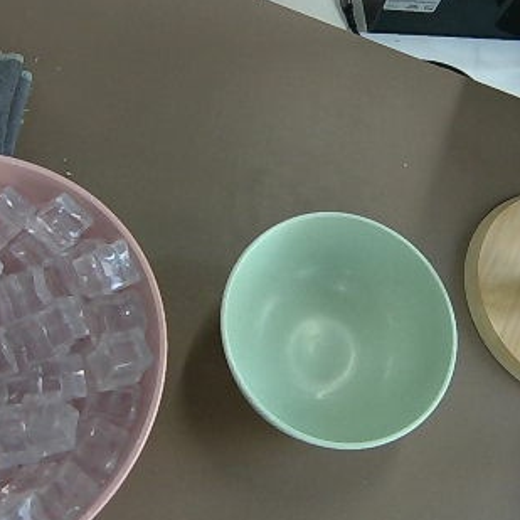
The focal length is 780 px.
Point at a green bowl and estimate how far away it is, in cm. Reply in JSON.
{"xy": [337, 322], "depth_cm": 47.3}
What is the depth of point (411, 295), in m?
0.46
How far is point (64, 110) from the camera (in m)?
0.51
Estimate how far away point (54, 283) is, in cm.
39.8
